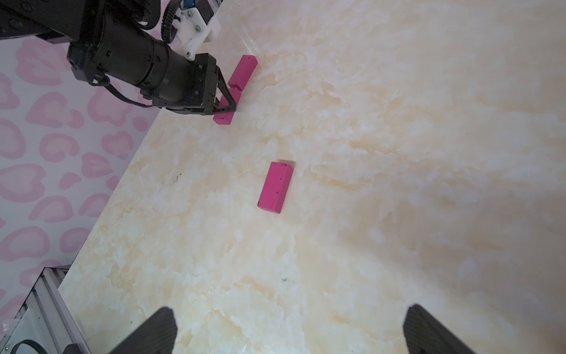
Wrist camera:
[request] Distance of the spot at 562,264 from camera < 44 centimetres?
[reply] yes
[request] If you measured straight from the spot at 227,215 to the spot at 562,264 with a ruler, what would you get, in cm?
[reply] About 33.6 centimetres apart.
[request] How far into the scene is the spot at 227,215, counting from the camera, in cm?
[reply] Around 33.8 centimetres.
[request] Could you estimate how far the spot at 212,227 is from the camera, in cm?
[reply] The depth is 34.3 centimetres.
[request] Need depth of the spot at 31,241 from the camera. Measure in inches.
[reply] Roughly 18.8 inches from the viewpoint.
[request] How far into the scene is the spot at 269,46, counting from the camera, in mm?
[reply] Looks like 442 millimetres.
